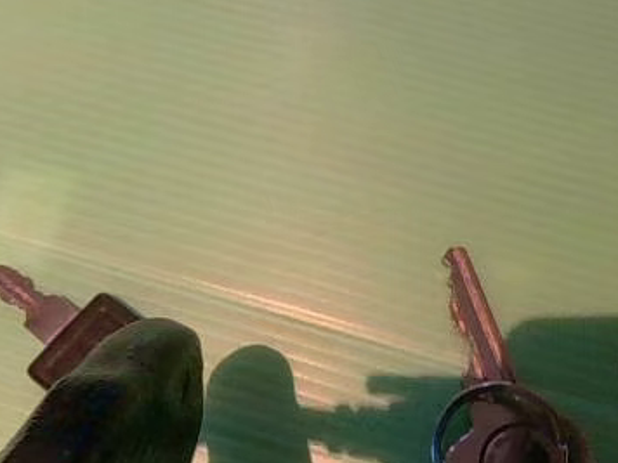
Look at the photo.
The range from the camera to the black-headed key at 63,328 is 132 mm.
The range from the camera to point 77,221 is 146 mm.
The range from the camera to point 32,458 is 66 mm.
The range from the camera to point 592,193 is 134 mm.
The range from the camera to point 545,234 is 131 mm.
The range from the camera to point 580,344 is 120 mm.
